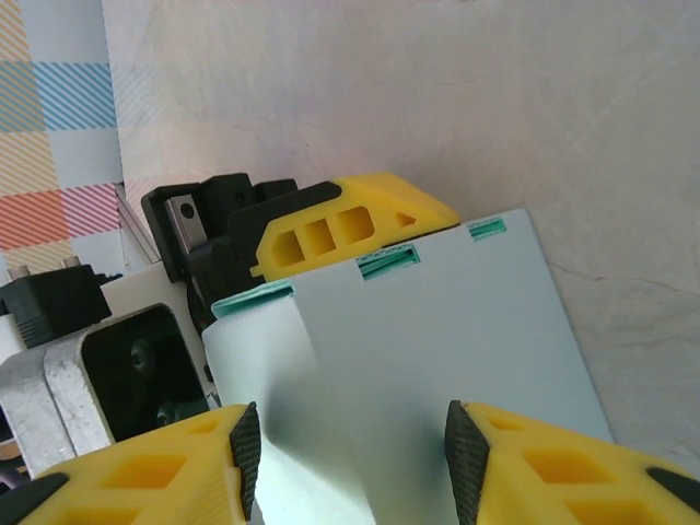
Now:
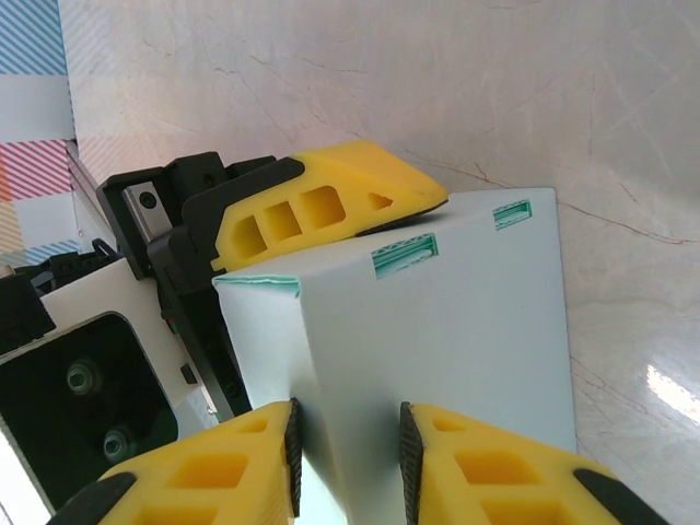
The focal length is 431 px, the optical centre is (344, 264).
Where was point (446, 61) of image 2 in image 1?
[409, 126]
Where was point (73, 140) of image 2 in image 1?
[121, 183]
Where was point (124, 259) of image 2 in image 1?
moved
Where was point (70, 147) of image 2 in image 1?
[119, 189]
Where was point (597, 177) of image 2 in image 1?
[529, 223]
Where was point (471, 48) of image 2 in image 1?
[427, 116]
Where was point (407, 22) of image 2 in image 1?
[378, 93]
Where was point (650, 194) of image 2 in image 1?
[569, 238]
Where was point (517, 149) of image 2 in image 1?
[468, 199]
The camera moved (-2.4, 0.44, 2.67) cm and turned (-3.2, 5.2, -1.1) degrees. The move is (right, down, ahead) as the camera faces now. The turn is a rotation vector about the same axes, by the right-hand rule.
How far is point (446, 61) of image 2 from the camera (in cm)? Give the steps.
Same point in image 1: (409, 126)
Lens distortion: small
With the camera's turn undone = (409, 126) rotated by (3.2, -5.2, 1.1) degrees = (373, 101)
Disparity in x = 373 - 446 = -73 px
Pixels from centre = 373 - 344 = 29 px
Depth = (focal length * move right - pixels from centre * move ahead) / disparity = (431 * (-2.4) - 29 * 2.67) / (-73) = (-1034.4 - 77.43) / (-73) = -1111.83 / (-73) = 15.2 cm
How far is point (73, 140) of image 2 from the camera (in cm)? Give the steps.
Same point in image 1: (121, 183)
Lens distortion: small
With the camera's turn undone = (121, 183) rotated by (3.2, -5.2, 1.1) degrees = (67, 148)
Disparity in y = 148 - 140 = 8 px, too small to triangulate
Estimated depth ~ 60.3 cm
